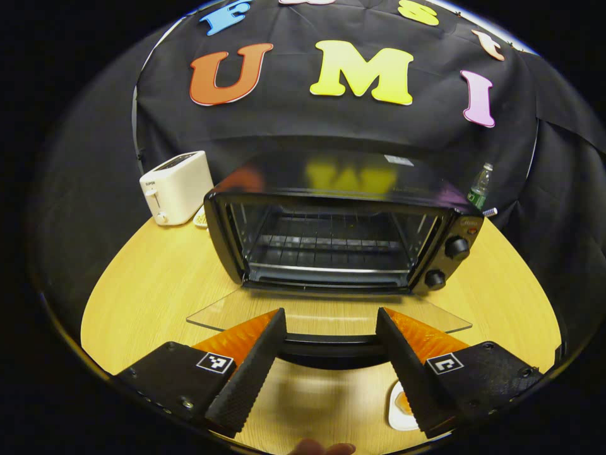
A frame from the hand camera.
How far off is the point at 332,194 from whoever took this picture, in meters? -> 0.17 m
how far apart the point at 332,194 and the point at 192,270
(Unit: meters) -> 0.29 m
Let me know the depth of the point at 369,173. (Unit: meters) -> 0.22 m
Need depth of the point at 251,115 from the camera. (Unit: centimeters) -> 51 cm
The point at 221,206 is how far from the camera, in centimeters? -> 20 cm
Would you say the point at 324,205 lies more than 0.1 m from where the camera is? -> Yes
